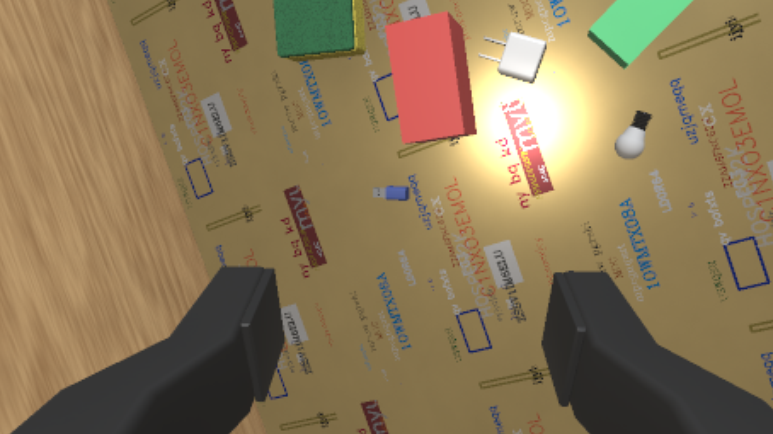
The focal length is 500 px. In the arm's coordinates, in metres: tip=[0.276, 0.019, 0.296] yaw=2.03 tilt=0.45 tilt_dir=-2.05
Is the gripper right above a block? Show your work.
Block: pixel (431, 79)
Going straight down, the gripper lands at: (521, 184)
Gap right in the image ≈ -0.060 m
Gap up in the image ≈ 0.077 m
Image right, in the arm's axes = (cos(yaw), sin(yaw)) = (cos(2.03), sin(2.03)) = (-0.443, 0.896)
Image up, in the arm's axes = (-sin(yaw), cos(yaw)) = (-0.896, -0.443)
Move = gap right · image right + gap up · image up = -0.060 · (-0.443, 0.896) + 0.077 · (-0.896, -0.443) = (-0.042, -0.088) m
Goal = tip + move = (0.276, 0.019) + (-0.042, -0.088) = (0.234, -0.069) m
Length of the move = √((-0.042)² + (-0.088)²) = 0.098 m
Lined up (within 0.02 m)? 0.098 ≥ 0.02, so no
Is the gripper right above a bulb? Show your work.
Bulb: pixel (634, 137)
Going straight down, the gripper lands at: (521, 184)
Gap right in the image ≈ 0.079 m
Gap up in the image ≈ 0.039 m
Image right, in the arm's axes = (cos(yaw), sin(yaw)) = (cos(2.03), sin(2.03)) = (-0.443, 0.896)
Image up, in the arm's axes = (-sin(yaw), cos(yaw)) = (-0.896, -0.443)
Move = gap right · image right + gap up · image up = 0.079 · (-0.443, 0.896) + 0.039 · (-0.896, -0.443) = (-0.070, 0.054) m
Goal = tip + move = (0.276, 0.019) + (-0.070, 0.054) = (0.206, 0.073) m
Length of the move = √((-0.070)² + 0.054²) = 0.088 m
Lined up (within 0.02 m)? 0.088 ≥ 0.02, so no
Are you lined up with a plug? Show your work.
Plug: pixel (392, 193)
Going straight down, the gripper lands at: (521, 184)
Gap right in the image ≈ -0.102 m
Gap up in the image ≈ -0.010 m
Image right, in the arm's axes = (cos(yaw), sin(yaw)) = (cos(2.03), sin(2.03)) = (-0.443, 0.896)
Image up, in the arm's axes = (-sin(yaw), cos(yaw)) = (-0.896, -0.443)
Move = gap right · image right + gap up · image up = -0.102 · (-0.443, 0.896) + (-0.010) · (-0.896, -0.443) = (0.054, -0.087) m
Goal = tip + move = (0.276, 0.019) + (0.054, -0.087) = (0.330, -0.068) m
Length of the move = √(0.054² + (-0.087)²) = 0.102 m
Lined up (within 0.02 m)? 0.102 ≥ 0.02, so no
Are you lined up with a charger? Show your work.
Charger: pixel (520, 57)
Going straight down, the gripper lands at: (521, 184)
Gap right in the image ≈ -0.003 m
Gap up in the image ≈ 0.095 m
Image right, in the arm's axes = (cos(yaw), sin(yaw)) = (cos(2.03), sin(2.03)) = (-0.443, 0.896)
Image up, in the arm's axes = (-sin(yaw), cos(yaw)) = (-0.896, -0.443)
Move = gap right · image right + gap up · image up = -0.003 · (-0.443, 0.896) + 0.095 · (-0.896, -0.443) = (-0.084, -0.045) m
Goal = tip + move = (0.276, 0.019) + (-0.084, -0.045) = (0.192, -0.026) m
Length of the move = √((-0.084)² + (-0.045)²) = 0.095 m
Lined up (within 0.02 m)? 0.095 ≥ 0.02, so no
